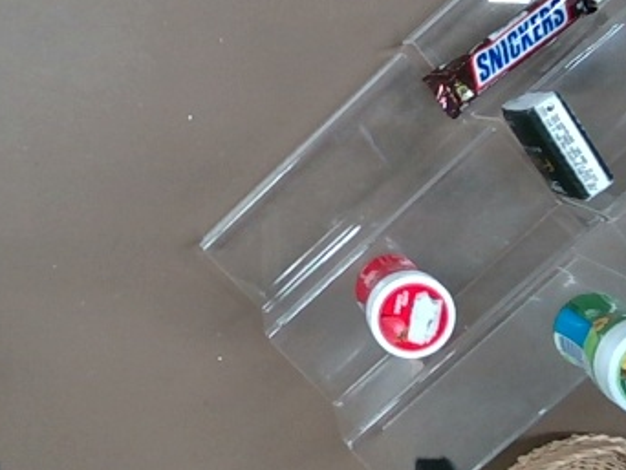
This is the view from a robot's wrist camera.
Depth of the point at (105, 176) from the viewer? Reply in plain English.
Relative to the camera, the point at (105, 176) sits at a depth of 59.6cm.

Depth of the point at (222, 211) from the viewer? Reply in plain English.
Relative to the camera, the point at (222, 211) sits at a depth of 60.6cm.

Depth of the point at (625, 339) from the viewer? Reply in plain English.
Relative to the camera, the point at (625, 339) sits at a depth of 39.1cm.

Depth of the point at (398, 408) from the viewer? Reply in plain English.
Relative to the camera, the point at (398, 408) sits at a depth of 54.0cm.

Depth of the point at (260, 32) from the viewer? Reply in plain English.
Relative to the camera, the point at (260, 32) sits at a depth of 58.1cm.

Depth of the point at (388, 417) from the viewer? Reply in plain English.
Relative to the camera, the point at (388, 417) sits at a depth of 54.2cm.

